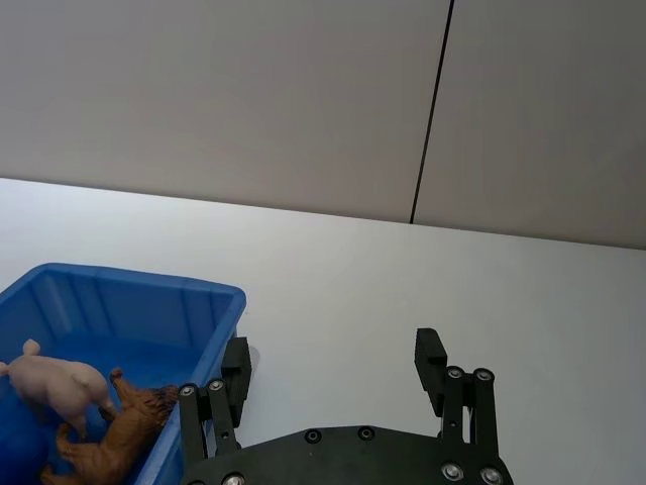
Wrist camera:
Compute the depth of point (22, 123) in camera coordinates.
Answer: 563 mm
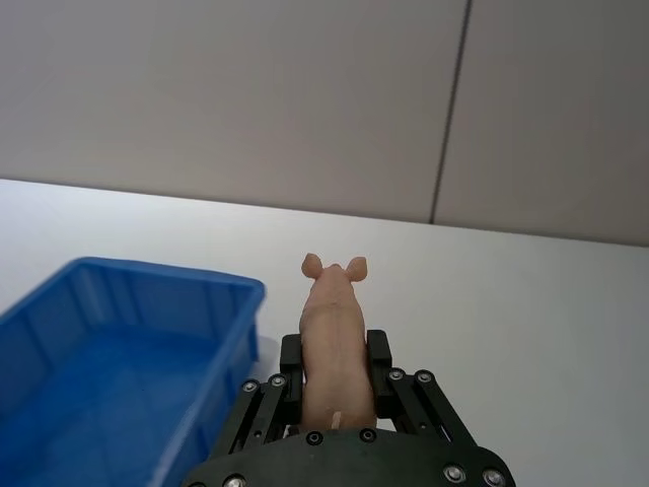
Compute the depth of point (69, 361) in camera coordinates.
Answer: 337 mm
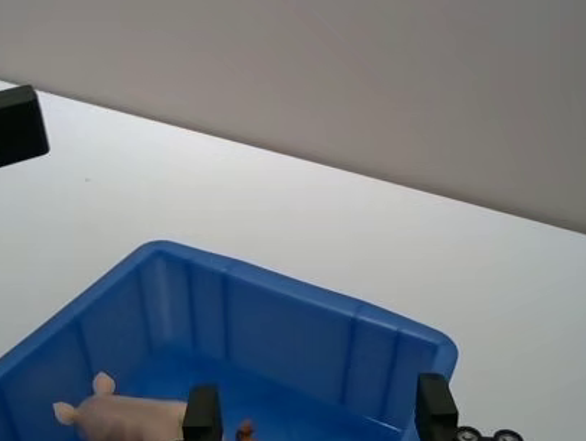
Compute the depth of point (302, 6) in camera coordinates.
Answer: 511 mm
